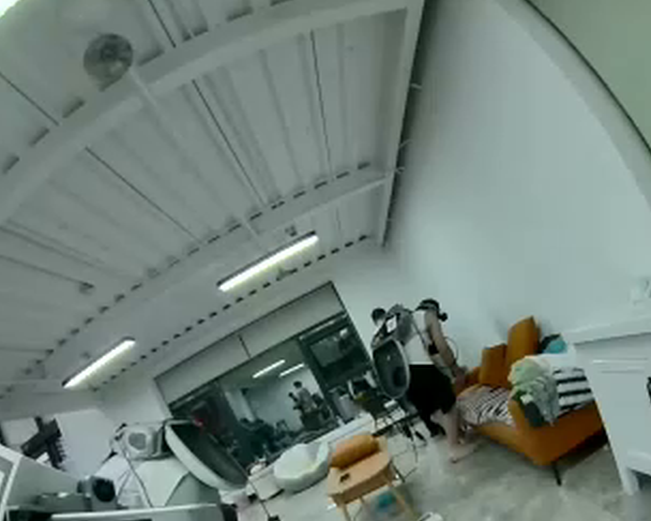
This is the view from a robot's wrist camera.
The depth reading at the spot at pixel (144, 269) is 3.21m.
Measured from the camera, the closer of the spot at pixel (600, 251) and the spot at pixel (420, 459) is the spot at pixel (600, 251).
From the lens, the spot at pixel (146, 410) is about 4.45m away.
